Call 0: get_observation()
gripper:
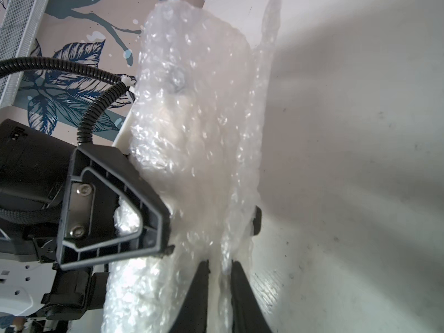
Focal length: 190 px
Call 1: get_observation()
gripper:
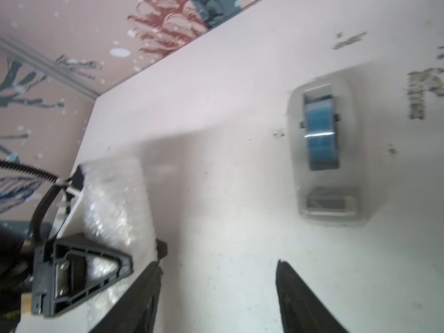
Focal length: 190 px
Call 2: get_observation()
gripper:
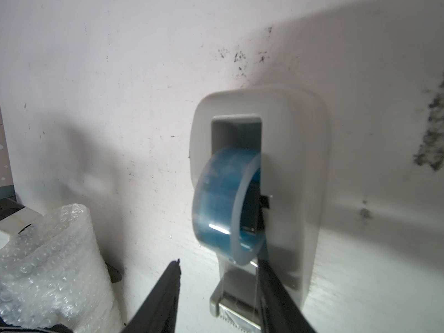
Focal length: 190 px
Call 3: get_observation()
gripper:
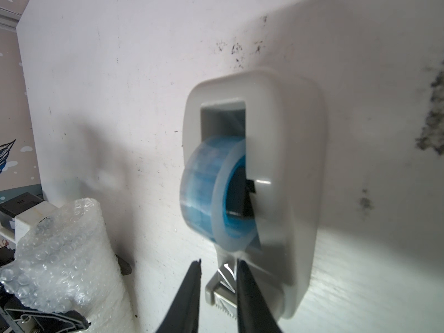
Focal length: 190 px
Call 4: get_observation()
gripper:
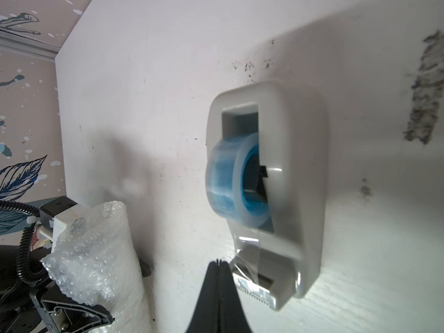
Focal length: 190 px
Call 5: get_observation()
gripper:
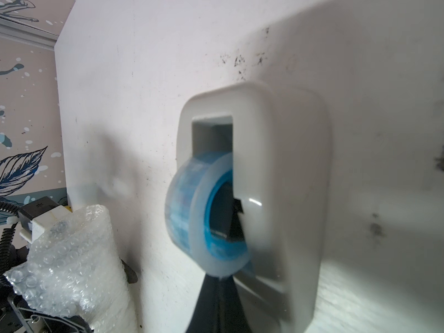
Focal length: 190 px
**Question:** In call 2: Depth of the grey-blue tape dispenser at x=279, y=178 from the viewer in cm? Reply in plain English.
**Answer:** Approximately 6.8cm.

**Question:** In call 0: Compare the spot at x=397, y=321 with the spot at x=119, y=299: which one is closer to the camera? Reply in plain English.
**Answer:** That's the spot at x=119, y=299.

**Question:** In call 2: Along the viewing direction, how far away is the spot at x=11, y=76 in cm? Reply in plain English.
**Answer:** Depth: 39.3cm.

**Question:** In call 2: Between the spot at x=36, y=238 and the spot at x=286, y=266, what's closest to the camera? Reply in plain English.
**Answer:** Looks like the spot at x=286, y=266.

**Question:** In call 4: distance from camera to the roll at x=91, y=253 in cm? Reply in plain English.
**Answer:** It's about 18.4cm away.

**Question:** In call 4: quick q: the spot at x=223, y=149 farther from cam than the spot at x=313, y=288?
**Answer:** Nope.

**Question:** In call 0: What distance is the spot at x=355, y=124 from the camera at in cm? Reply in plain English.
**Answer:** It's about 15.5cm away.

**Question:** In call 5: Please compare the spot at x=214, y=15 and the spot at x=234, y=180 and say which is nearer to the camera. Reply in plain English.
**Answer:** The spot at x=234, y=180, I think.

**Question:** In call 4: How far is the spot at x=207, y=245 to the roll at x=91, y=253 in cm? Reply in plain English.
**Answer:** Around 11.5cm, point to point.

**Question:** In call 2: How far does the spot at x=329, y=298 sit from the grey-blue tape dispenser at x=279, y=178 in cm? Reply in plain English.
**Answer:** Close to 9.4cm.

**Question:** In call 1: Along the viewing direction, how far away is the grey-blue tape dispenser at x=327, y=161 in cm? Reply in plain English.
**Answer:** 15.7cm.

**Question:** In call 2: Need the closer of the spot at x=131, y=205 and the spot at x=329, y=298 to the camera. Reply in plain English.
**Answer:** It looks like the spot at x=329, y=298 is nearer.

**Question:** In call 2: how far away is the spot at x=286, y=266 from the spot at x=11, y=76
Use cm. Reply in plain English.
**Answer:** 61.7cm

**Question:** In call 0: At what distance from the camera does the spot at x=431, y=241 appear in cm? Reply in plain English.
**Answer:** About 10.9cm.

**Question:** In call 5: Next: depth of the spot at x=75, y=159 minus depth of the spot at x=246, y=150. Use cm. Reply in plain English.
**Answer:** The spot at x=75, y=159 sits 42.3cm further back.

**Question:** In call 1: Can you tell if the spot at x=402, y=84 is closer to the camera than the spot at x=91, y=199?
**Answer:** Yep.

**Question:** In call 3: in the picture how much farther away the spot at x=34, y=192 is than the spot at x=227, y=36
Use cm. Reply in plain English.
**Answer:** By about 49.7cm.

